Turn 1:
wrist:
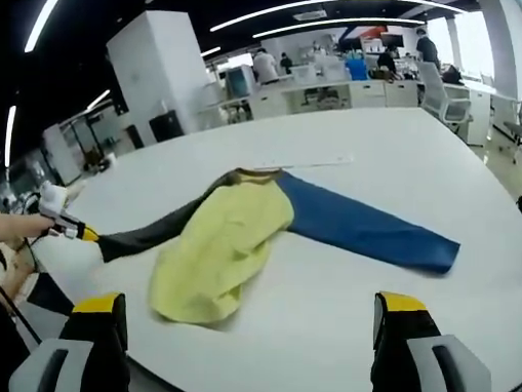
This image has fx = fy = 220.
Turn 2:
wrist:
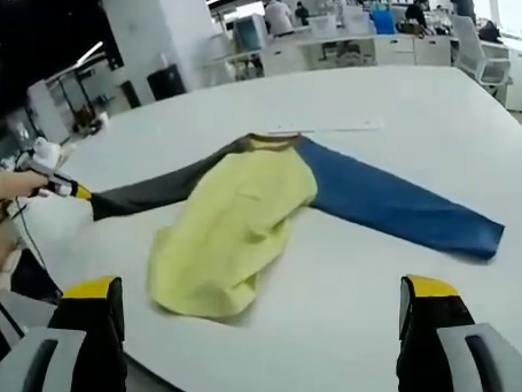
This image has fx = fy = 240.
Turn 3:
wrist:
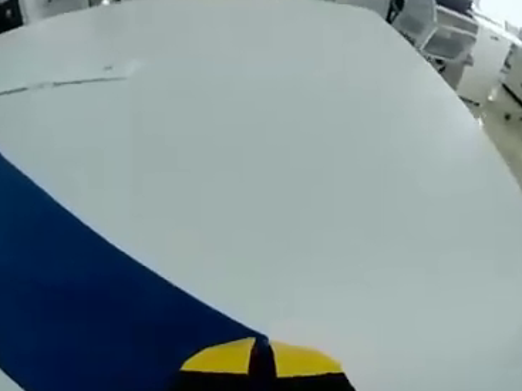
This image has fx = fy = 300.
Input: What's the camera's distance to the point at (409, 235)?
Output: 0.6 ft
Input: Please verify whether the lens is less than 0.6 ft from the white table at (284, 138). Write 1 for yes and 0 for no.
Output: 0
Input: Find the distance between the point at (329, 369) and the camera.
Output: 0.3 ft
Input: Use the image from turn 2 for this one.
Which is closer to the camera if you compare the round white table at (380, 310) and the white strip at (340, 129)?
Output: the round white table
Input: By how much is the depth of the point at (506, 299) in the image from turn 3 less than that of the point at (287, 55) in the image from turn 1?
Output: 17.0 ft
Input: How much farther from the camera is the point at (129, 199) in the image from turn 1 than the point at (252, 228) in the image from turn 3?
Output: 1.8 ft
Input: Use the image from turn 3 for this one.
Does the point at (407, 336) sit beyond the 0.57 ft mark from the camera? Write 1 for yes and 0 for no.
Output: 0
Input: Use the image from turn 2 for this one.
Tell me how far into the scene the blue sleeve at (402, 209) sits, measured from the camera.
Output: 1.0 ft
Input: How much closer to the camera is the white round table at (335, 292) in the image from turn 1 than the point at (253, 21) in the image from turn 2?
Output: 5.4 ft
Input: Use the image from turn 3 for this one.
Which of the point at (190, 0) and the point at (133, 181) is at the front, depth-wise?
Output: the point at (133, 181)
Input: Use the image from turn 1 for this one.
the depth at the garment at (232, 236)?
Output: 1.3 ft
